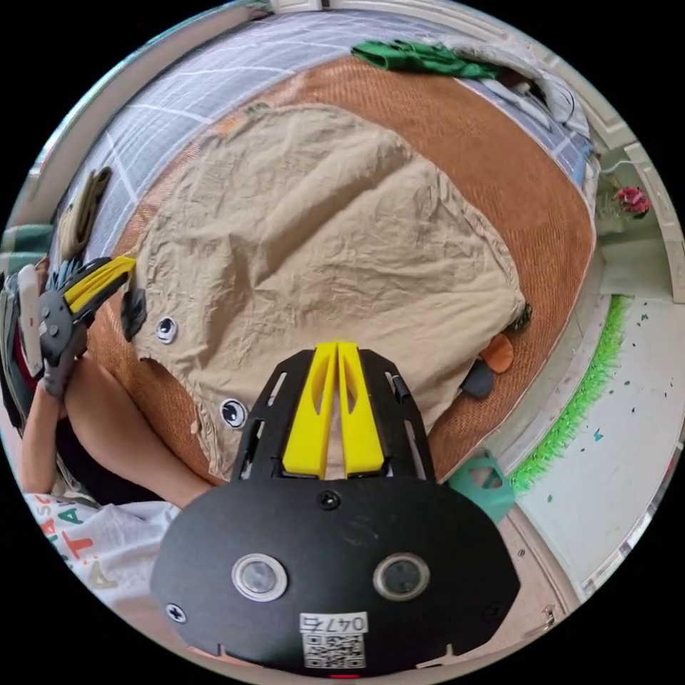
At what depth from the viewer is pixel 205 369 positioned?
262 millimetres

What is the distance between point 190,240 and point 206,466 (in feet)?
1.332

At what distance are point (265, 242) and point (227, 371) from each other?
0.186 meters

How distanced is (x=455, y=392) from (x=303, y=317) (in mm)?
234

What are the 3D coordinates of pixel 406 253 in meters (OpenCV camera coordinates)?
(0.080, -0.125, 0.238)

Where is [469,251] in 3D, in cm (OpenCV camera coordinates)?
(18.6, -14.5, 24.4)

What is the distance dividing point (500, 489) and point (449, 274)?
1.217 metres

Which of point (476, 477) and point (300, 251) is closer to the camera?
point (300, 251)

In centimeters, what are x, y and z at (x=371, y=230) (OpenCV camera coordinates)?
(3.4, -15.3, 23.2)

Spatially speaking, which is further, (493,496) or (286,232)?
(493,496)

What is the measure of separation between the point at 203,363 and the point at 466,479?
1261 millimetres

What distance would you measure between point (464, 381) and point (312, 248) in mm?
282

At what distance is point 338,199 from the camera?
221 mm

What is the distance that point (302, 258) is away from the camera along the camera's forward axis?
23.8 cm

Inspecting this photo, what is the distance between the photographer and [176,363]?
10.13 inches

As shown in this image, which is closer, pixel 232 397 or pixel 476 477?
pixel 232 397

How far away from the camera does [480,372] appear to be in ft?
0.877

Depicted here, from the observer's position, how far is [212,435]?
27.8 centimetres

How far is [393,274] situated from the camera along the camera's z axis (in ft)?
0.783

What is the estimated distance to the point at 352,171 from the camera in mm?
221

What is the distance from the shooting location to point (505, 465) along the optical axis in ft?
3.299
